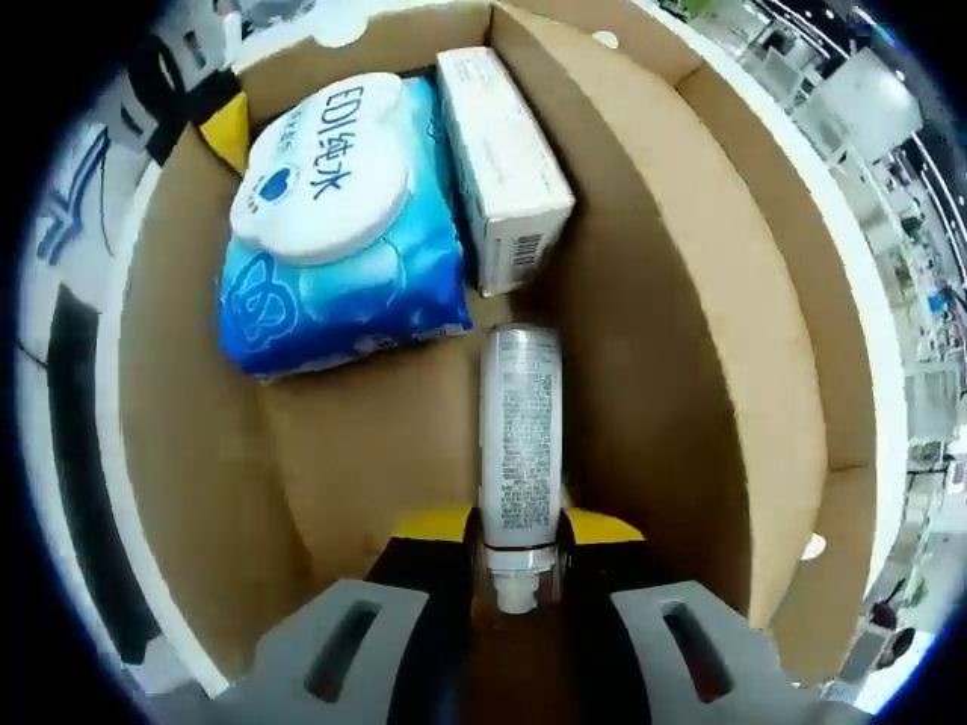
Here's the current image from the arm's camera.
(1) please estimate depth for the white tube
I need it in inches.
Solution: Approximately 4.1 inches
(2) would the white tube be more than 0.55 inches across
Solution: Yes
